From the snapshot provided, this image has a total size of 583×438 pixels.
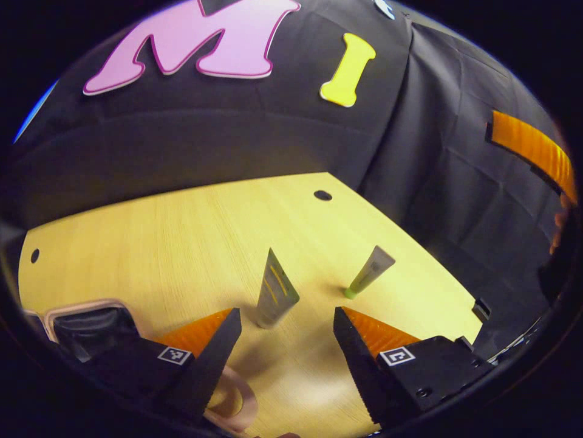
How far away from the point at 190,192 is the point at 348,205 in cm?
44.8

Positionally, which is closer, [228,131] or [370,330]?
[370,330]

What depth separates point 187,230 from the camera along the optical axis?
0.334m

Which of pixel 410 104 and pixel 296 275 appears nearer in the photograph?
pixel 296 275

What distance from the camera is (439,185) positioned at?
548mm

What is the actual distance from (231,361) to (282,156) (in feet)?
1.686

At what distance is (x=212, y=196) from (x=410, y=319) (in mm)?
534

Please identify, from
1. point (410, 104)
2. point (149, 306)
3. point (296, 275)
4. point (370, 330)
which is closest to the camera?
point (370, 330)

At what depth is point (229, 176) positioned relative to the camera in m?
0.461

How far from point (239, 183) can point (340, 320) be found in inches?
18.43

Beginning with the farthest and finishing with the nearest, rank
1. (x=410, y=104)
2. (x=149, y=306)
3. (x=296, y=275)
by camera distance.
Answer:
1. (x=410, y=104)
2. (x=296, y=275)
3. (x=149, y=306)

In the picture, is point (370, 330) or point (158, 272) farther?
point (158, 272)

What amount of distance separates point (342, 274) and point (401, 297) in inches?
5.84

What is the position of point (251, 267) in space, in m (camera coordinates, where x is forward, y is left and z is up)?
(0.316, 0.069, -0.093)

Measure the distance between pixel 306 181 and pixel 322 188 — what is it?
57mm

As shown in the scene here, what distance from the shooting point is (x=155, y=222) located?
32.2 centimetres

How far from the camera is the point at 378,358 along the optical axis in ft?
0.220

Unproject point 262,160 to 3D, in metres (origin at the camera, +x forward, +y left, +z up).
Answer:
(0.471, 0.073, 0.170)

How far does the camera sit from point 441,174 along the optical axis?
52.7cm

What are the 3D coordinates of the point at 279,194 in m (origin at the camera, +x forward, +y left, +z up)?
(0.520, 0.034, 0.076)

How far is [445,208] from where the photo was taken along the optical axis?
55.8 centimetres

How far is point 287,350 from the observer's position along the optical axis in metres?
0.214

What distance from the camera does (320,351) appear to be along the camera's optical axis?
0.730 ft
